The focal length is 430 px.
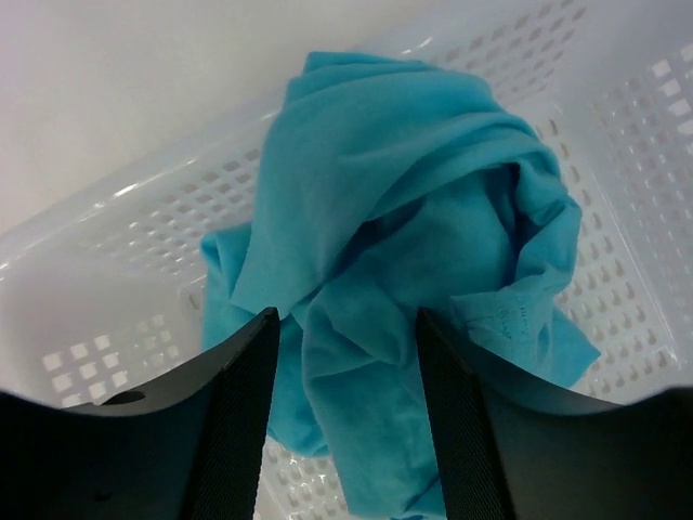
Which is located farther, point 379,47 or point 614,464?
point 379,47

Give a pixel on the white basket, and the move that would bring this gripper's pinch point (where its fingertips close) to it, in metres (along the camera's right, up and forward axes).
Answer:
[131, 216], offset (-0.091, 0.040, 0.029)

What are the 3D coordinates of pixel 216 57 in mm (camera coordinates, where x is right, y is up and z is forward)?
(-86, 131, 268)

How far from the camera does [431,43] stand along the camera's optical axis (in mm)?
166

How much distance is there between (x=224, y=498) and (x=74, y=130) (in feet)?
0.905

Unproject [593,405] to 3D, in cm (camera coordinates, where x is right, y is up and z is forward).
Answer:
(4.0, -2.3, 6.9)

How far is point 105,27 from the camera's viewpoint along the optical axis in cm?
27.0

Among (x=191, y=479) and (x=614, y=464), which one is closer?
(x=614, y=464)

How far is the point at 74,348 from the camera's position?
0.196 metres

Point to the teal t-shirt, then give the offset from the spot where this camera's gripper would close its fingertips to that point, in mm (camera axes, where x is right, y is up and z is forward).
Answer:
(401,183), offset (18, 46, -11)

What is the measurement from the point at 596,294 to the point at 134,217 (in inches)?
10.21

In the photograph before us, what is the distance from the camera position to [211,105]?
268 mm

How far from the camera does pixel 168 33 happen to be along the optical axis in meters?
0.268

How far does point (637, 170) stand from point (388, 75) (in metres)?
0.175

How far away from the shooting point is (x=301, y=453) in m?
0.240

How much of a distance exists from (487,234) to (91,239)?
16.3cm

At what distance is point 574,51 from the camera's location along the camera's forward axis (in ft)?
0.705

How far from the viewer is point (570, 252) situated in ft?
0.484

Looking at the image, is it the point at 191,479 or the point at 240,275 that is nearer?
the point at 191,479
